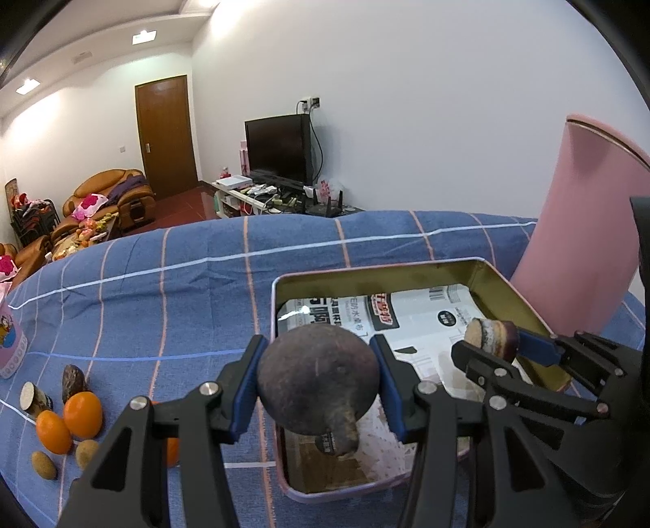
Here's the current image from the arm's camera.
**dist the spot at pixel [264, 180] to the round dark fruit located at [317, 379]?
A. 186 centimetres
B. 98 centimetres**
A. 186 centimetres

**Give the depth of the spot at pixel [176, 172] relative to the camera.
A. 341 centimetres
B. 189 centimetres**
A. 341 centimetres

**Depth reading at the round dark fruit located at [317, 379]?
A. 8 centimetres
B. 24 centimetres
C. 14 centimetres
D. 4 centimetres**
A. 8 centimetres

**From where this photo was taken, how far away is the blue checked cloth located at [162, 293]?
A. 78 centimetres
B. 50 centimetres
C. 32 centimetres
D. 21 centimetres**
D. 21 centimetres

**Checking: how far is the spot at pixel [264, 180] from my camera right now?
A. 280 centimetres
B. 107 centimetres
C. 173 centimetres**
C. 173 centimetres

